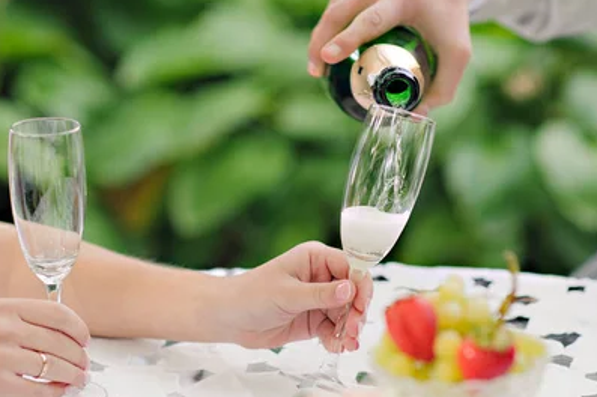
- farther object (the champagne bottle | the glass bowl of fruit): champagne bottle
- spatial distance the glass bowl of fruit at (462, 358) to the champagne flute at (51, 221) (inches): 14.1
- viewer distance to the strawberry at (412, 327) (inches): 35.4
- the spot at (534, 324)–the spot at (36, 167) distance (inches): 17.2
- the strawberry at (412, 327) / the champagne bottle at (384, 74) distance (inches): 16.9
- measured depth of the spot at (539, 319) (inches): 49.9
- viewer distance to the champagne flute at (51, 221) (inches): 43.9
